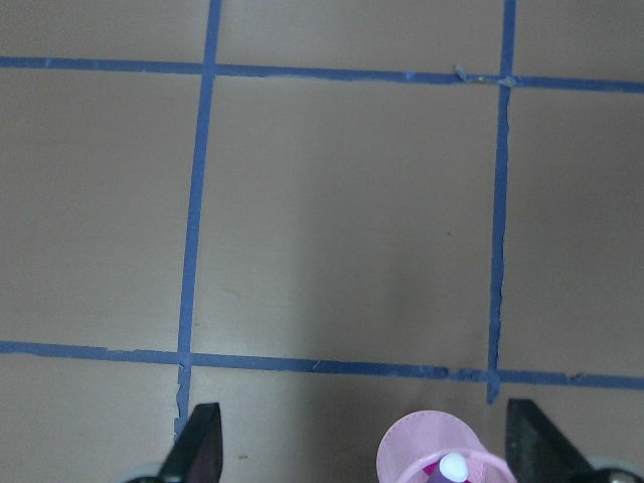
- pixel (428, 286) depth from viewpoint: 37 centimetres.
- pixel (50, 196) camera depth: 39 centimetres.
- pixel (15, 30) depth (from camera): 40 centimetres.
- range to pixel (346, 195): 38 centimetres.
- pixel (58, 45) depth from viewpoint: 40 centimetres.
- lens-to-pixel (541, 219) distance: 37 centimetres.
- estimated depth of pixel (83, 361): 38 centimetres.
